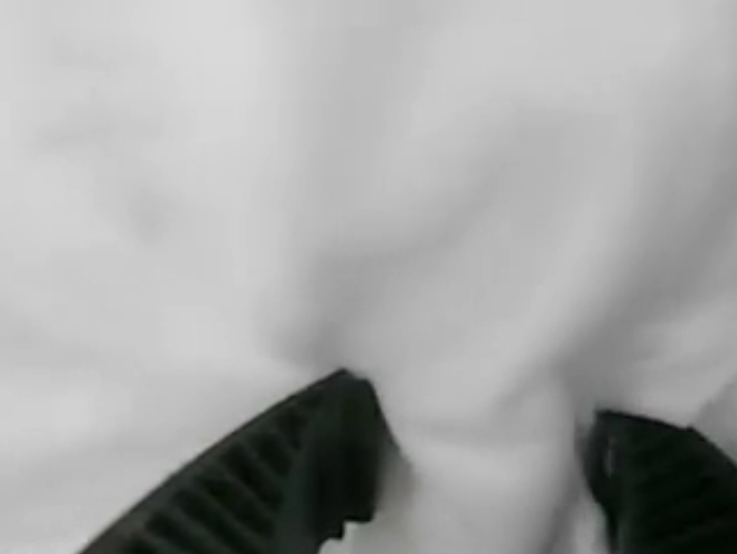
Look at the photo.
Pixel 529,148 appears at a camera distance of 10.2 cm.
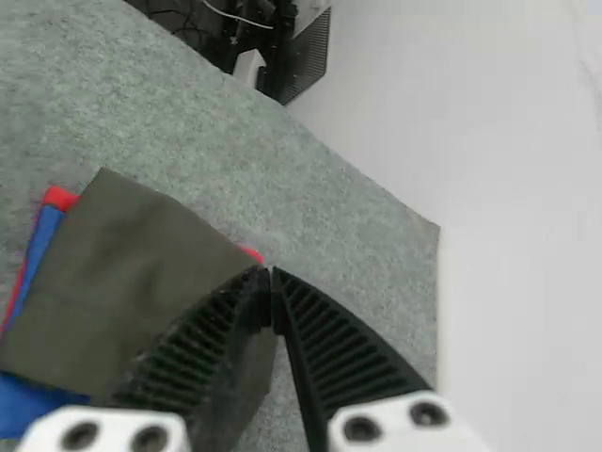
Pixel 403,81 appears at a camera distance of 83.9 cm.
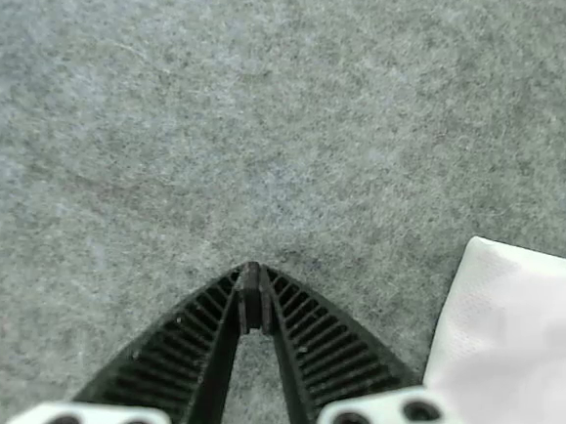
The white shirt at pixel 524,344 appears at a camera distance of 15.3 cm.
